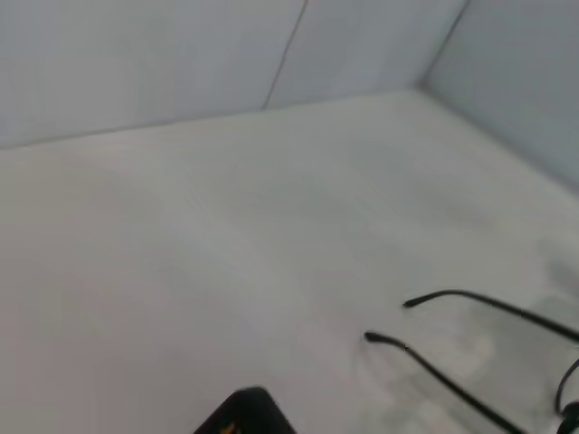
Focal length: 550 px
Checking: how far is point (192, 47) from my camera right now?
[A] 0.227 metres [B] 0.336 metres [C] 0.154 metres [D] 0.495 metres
D

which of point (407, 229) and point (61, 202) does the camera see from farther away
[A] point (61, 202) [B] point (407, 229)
B

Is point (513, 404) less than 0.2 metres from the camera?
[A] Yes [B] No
B

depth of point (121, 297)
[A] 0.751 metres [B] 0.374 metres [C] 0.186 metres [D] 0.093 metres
B

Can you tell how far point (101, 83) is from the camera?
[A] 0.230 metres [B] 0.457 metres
B

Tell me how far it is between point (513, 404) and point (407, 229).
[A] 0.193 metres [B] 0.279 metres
A

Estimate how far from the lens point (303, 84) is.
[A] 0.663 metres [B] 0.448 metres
A

